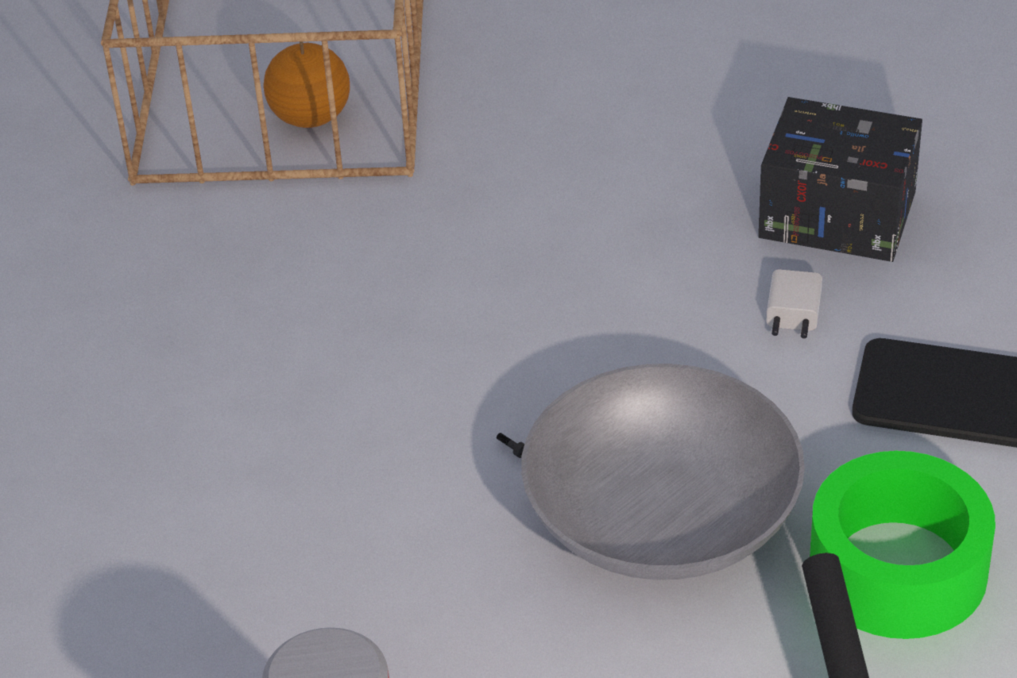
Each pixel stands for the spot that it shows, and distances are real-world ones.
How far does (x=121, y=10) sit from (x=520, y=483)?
0.607 meters

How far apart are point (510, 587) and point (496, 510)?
2.47 inches

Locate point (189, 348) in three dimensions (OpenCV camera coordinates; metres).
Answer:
(-0.213, 0.006, 1.606)

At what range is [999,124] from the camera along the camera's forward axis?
173.9cm

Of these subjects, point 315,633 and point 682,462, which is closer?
point 315,633

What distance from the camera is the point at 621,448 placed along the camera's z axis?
4.949 feet

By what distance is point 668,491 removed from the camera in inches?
58.53

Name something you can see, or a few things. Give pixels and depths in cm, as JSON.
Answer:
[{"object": "box", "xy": [839, 179], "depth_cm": 160.1}, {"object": "bolt", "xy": [512, 444], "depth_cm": 151.8}]

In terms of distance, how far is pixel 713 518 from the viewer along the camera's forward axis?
4.821ft

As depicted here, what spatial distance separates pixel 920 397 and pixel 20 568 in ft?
1.885

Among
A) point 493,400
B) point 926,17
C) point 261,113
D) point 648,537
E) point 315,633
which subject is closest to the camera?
point 315,633

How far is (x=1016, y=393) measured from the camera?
5.017 ft

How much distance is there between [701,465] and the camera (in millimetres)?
1501

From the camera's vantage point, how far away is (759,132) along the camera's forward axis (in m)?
1.744

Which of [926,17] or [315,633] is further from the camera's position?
[926,17]

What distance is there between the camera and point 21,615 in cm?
144.3

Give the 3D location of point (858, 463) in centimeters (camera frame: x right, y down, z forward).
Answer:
(21.0, 7.4, 143.7)

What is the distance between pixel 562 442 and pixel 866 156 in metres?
0.306
